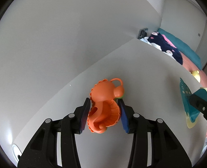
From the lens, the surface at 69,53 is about 12.1 centimetres away.
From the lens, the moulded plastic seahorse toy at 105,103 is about 10.1 centimetres away.
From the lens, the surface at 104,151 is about 8.8 centimetres away.
